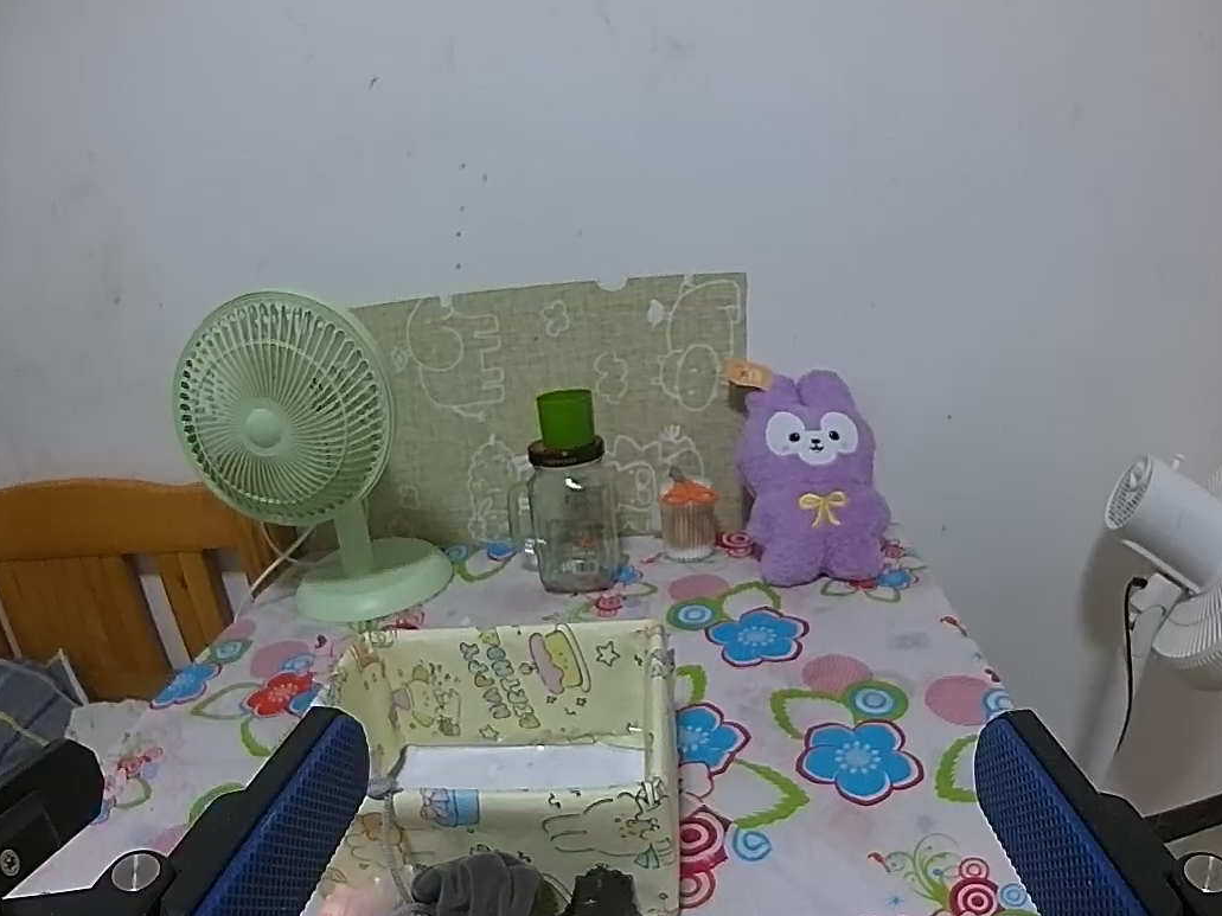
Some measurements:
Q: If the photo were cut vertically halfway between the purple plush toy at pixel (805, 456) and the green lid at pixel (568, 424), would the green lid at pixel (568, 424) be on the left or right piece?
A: left
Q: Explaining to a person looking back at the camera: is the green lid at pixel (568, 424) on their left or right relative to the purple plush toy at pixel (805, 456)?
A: right
